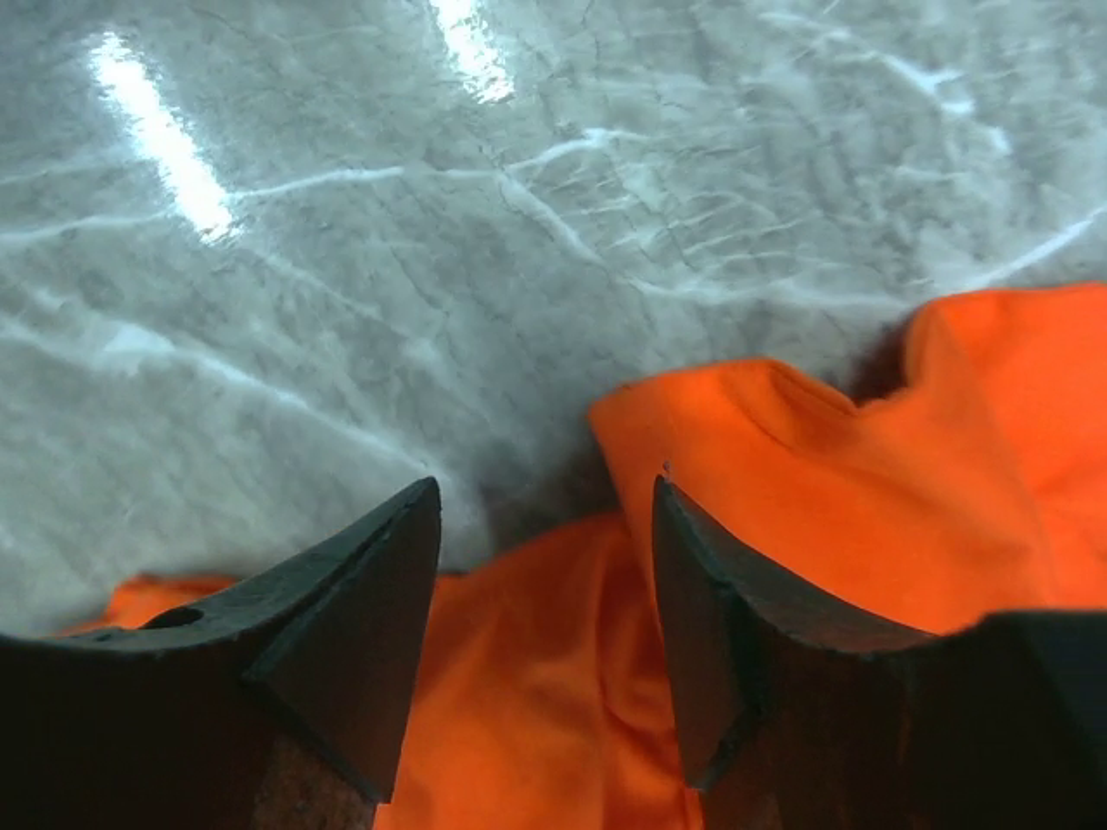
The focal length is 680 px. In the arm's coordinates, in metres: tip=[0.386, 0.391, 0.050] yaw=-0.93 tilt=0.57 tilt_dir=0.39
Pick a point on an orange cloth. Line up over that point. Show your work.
Orange cloth: at (940, 502)
Going straight down, the gripper lands at: (530, 444)
Error right in the picture ≈ 0.096 m
Error up in the picture ≈ -0.008 m
Picture right, in the arm's axes = (cos(yaw), sin(yaw)) = (cos(-0.93), sin(-0.93)) = (0.598, -0.802)
Picture up, in the arm's axes = (-sin(yaw), cos(yaw)) = (0.802, 0.598)
Move = error right × picture right + error up × picture up = 0.096 × (0.598, -0.802) + (-0.008) × (0.802, 0.598) = (0.051, -0.082) m
New position = tip + move = (0.386, 0.391) + (0.051, -0.082) = (0.437, 0.309) m
Length of the move = √(0.051² + (-0.082)²) = 0.097 m
Lined up already (within 0.02 m)? 0.097 ≥ 0.02, so no
